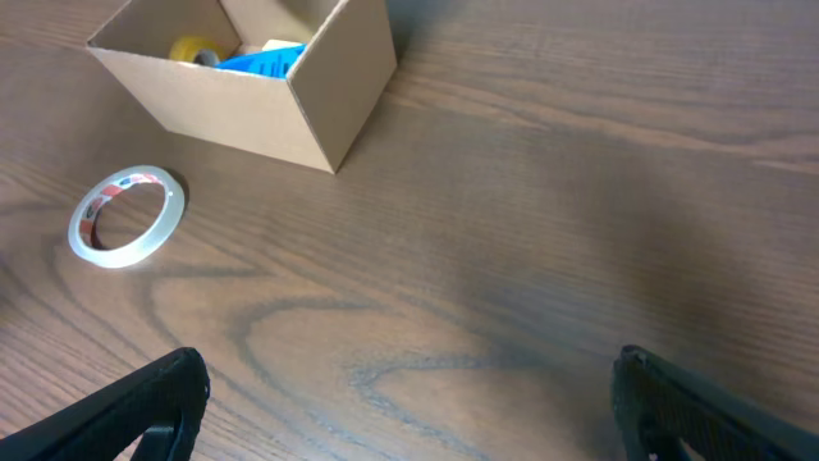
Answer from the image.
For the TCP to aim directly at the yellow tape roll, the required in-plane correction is 7.7 inches left and 2.5 inches up.
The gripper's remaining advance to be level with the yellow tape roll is 13.5 inches.
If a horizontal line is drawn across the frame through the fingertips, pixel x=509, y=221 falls above it.
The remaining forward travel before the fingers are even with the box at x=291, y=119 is 8.9 inches.
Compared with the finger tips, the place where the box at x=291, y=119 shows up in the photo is higher.
